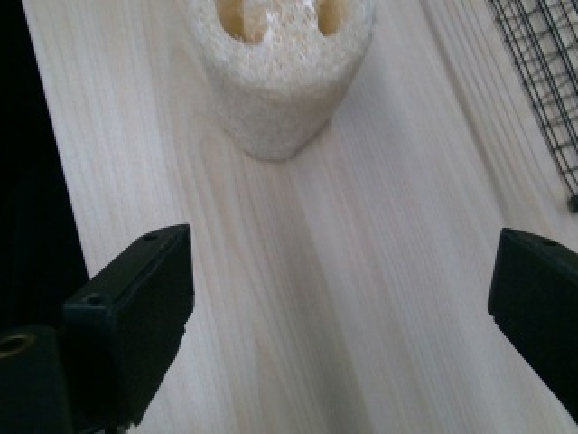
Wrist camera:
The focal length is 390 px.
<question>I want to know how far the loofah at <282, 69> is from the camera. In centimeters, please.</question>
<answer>12.7 centimeters</answer>
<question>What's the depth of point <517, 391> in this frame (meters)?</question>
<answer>0.185 meters</answer>
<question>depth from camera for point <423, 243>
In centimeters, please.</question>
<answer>19.5 centimeters</answer>
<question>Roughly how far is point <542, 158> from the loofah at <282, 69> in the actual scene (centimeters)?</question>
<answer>15.8 centimeters</answer>
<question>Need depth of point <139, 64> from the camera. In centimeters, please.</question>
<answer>20.5 centimeters</answer>
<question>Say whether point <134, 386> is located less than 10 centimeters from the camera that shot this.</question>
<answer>yes</answer>
